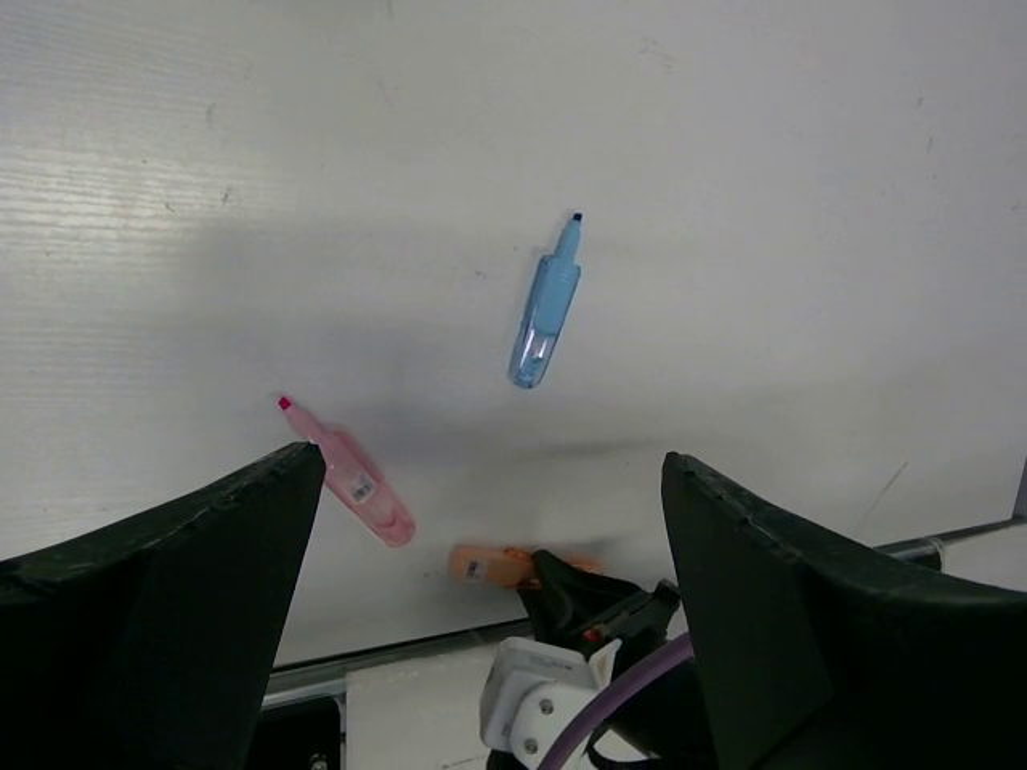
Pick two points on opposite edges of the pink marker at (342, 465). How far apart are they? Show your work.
Actual span ≈ 10.7 cm
Endpoints: (296, 404), (401, 544)
Span in the image = √((401 − 296)² + (544 − 404)²) = 175 px
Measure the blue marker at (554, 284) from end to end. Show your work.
Actual span ≈ 11.4 cm
Endpoints: (520, 387), (578, 213)
Span in the image = √((578 − 520)² + (387 − 213)²) = 183 px
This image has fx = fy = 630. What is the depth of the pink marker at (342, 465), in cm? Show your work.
Distance = focal length × actual span ÷ span in the image = 630 × 10.7 ÷ 175 = 38.5 cm
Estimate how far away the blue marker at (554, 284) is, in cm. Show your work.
Distance = focal length × actual span ÷ span in the image = 630 × 11.4 ÷ 183 = 39.2 cm
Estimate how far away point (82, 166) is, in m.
0.287
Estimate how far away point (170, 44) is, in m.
0.291
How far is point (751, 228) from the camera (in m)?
0.462
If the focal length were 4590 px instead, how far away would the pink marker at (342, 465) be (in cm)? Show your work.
Distance = focal length × actual span ÷ span in the image = 4590 × 10.7 ÷ 175 = 280.6 cm
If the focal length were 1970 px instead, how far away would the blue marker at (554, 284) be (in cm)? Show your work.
Distance = focal length × actual span ÷ span in the image = 1970 × 11.4 ÷ 183 = 122.7 cm
